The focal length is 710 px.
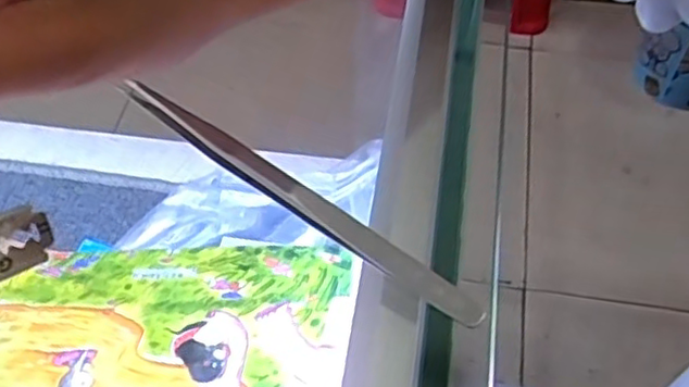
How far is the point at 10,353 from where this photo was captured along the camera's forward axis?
13.20 inches

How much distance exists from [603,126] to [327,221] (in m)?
1.351

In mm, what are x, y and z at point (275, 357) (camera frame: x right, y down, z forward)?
(-31, 74, 320)

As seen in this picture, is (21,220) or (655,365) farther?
(655,365)

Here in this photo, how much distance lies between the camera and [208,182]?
525 millimetres

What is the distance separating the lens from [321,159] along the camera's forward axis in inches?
22.24

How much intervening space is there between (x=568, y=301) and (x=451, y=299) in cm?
107.5

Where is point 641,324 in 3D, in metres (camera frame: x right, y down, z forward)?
(0.489, 0.216, 1.163)

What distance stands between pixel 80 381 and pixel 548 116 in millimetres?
1264

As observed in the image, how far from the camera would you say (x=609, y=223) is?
1.255 meters

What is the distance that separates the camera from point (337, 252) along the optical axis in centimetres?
35.2

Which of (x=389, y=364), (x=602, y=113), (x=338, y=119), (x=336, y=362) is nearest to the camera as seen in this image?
(x=389, y=364)

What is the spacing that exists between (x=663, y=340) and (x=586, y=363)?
0.439ft

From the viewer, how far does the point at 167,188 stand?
21.45 inches

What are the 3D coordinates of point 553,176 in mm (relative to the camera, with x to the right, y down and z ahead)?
(388, -31, 1312)

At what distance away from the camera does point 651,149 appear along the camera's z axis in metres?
1.316

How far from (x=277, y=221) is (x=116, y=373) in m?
0.188

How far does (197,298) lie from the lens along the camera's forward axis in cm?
34.4

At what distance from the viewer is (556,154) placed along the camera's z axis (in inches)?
57.46

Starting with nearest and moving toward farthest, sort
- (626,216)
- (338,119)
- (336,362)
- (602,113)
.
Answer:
1. (336,362)
2. (338,119)
3. (626,216)
4. (602,113)

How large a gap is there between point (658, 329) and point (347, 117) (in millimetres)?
843

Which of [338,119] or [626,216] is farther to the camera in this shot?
[626,216]

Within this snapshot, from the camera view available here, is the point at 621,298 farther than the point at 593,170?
No
